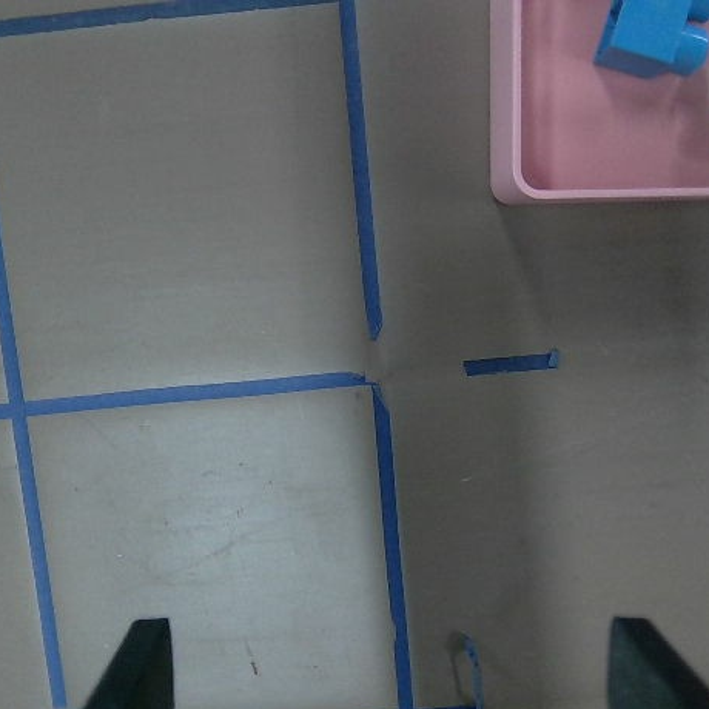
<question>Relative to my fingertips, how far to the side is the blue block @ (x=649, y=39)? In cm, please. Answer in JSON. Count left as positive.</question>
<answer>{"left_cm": -16.2}</answer>
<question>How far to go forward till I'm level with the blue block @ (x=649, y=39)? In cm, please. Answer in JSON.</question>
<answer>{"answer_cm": 27.5}</answer>
